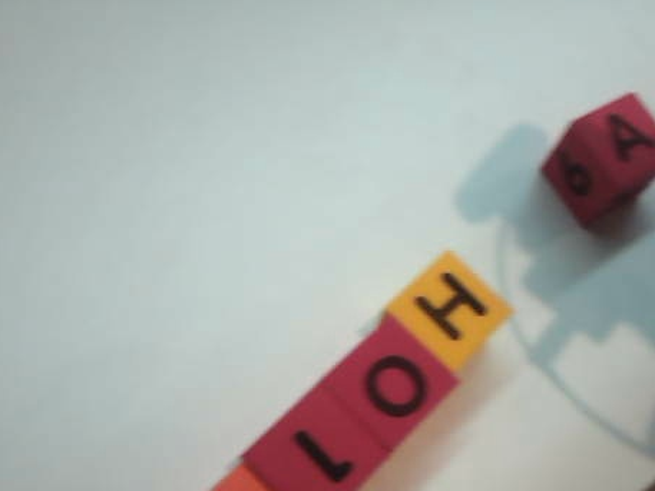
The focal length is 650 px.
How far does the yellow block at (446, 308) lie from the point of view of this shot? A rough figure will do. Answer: 13 in or so.
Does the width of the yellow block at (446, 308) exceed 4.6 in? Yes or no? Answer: No
